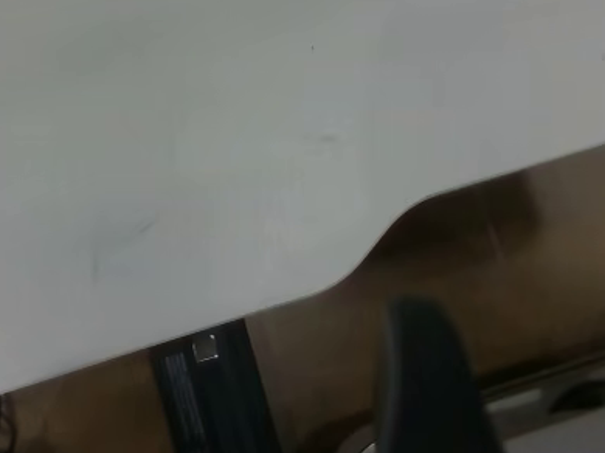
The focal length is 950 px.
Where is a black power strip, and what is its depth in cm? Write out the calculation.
Position in the image: (213, 414)
Endpoints: (172, 437), (269, 410)
Apparent size = √((269 − 172)² + (437 − 410)²) = 101 px
Actual size ≈ 11.8 cm
Depth = focal length × actual size / apparent size = 950 × 11.8 / 101 = 111.0 cm
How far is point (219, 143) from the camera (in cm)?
40.7
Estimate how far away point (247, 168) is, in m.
0.405
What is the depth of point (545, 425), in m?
0.797
